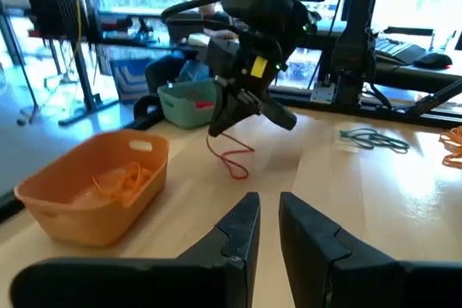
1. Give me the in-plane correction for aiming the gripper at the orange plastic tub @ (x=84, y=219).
15.1cm to the left, 7.9cm down
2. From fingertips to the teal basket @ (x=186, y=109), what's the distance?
about 41.7cm
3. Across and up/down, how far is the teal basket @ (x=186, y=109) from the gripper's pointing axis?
11.4cm to the left, 3.5cm down
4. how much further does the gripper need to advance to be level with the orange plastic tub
about 11.1cm
